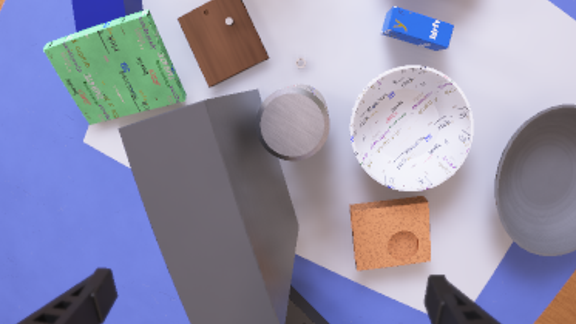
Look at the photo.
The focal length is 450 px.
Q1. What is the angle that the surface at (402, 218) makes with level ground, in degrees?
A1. around 0°

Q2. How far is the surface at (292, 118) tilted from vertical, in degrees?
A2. around 90°

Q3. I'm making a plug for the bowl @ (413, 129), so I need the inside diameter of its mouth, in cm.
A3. around 11 centimeters

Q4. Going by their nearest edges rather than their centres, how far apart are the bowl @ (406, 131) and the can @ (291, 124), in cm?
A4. around 2 centimeters

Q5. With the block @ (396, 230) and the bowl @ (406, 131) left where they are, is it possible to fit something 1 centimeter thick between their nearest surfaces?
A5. yes

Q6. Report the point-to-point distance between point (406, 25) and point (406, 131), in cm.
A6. around 11 centimeters

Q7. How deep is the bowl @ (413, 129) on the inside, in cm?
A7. around 4 centimeters

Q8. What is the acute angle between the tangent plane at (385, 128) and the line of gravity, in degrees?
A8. around 90°

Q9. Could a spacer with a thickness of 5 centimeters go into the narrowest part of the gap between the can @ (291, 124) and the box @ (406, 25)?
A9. yes

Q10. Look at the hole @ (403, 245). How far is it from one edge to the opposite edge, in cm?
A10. around 3 centimeters

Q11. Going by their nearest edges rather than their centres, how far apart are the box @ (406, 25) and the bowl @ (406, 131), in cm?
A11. around 2 centimeters

